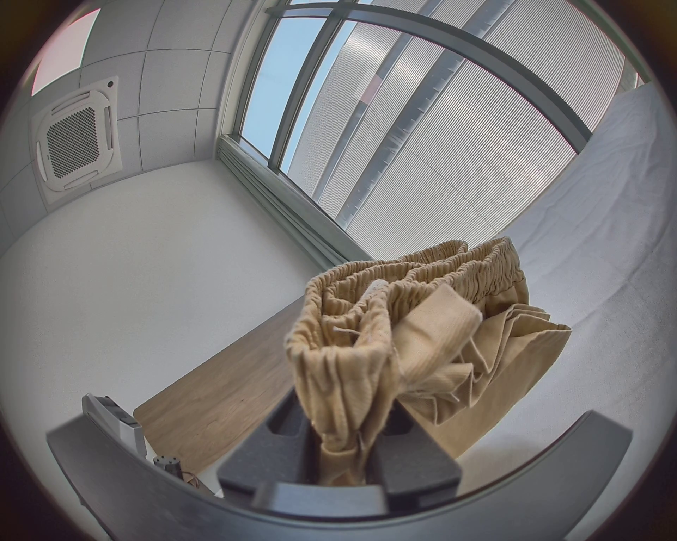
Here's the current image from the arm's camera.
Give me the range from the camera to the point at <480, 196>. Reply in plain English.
The depth at the point at <480, 196> is 0.7 m.
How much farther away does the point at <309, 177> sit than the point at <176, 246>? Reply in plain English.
With the point at <176, 246> set to zero depth, the point at <309, 177> sits at 0.3 m.
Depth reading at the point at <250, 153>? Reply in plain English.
The camera is separated from the point at <250, 153> by 1.5 m.
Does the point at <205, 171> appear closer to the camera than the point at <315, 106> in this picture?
No
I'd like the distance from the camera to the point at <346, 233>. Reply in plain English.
The camera's distance to the point at <346, 233> comes out to 1.2 m.
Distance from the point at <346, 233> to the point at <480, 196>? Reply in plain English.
A string stretched from the point at <480, 196> to the point at <346, 233> would measure 0.8 m.
